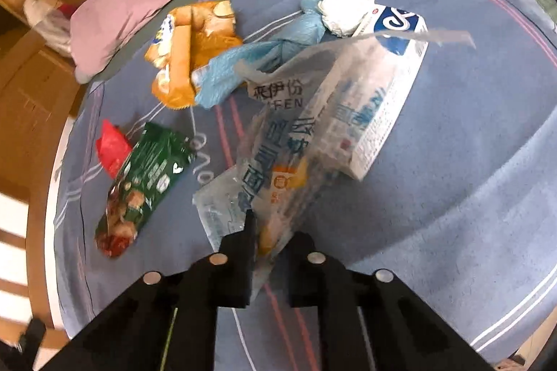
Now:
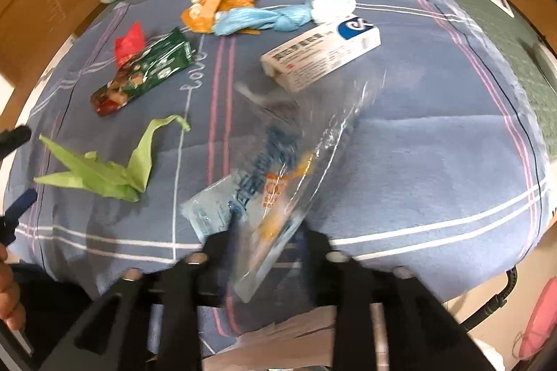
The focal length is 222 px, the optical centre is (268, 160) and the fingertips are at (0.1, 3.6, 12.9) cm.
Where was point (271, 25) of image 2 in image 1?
[276, 61]
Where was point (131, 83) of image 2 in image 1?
[130, 207]
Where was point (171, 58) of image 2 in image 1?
[162, 161]
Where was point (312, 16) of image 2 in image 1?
[328, 26]
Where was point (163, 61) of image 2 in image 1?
[155, 168]
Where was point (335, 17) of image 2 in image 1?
[361, 18]
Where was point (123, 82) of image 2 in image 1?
[122, 210]
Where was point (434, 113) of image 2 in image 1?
[526, 133]
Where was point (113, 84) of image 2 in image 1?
[112, 215]
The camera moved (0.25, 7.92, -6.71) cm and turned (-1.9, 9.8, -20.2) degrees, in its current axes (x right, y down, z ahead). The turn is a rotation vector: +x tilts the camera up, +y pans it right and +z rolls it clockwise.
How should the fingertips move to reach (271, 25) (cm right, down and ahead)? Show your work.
In image 1: (276, 61)
Lens distortion: too large to triangulate
Depth by eye ≈ 22.7 cm
Right of the camera ≈ 0.4 cm
Down from the camera ≈ -15.9 cm
Offset = (right, down, depth) − fingertips = (0.4, -15.9, 22.7) − (0.1, 3.6, 12.9) = (0.3, -19.5, 9.8) cm
Would the fingertips close on that exact spot? no
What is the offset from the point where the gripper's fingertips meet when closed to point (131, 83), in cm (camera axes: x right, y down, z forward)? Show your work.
In image 1: (130, 207)
Lens distortion: too large to triangulate
Depth by eye ≈ 21.5 cm
Right of the camera ≈ -16.3 cm
Down from the camera ≈ -9.1 cm
Offset = (right, down, depth) − fingertips = (-16.3, -9.1, 21.5) − (0.1, 3.6, 12.9) = (-16.4, -12.7, 8.6) cm
Would the fingertips close on that exact spot? no
